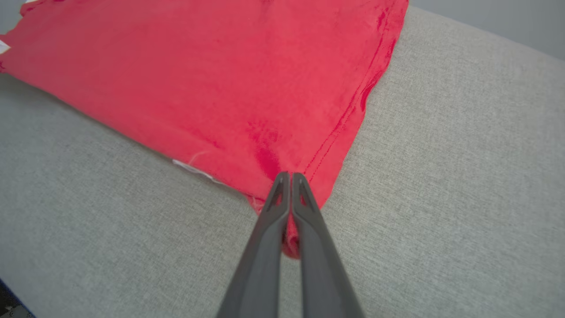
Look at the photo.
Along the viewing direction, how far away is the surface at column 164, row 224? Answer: I'd say 153 mm.
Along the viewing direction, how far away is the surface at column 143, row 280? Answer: I'd say 142 mm.
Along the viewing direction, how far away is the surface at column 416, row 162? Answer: I'd say 162 mm.
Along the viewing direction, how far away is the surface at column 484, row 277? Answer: I'd say 133 mm.
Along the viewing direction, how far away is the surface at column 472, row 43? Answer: I'd say 226 mm.
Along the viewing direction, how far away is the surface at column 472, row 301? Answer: I'd say 128 mm.
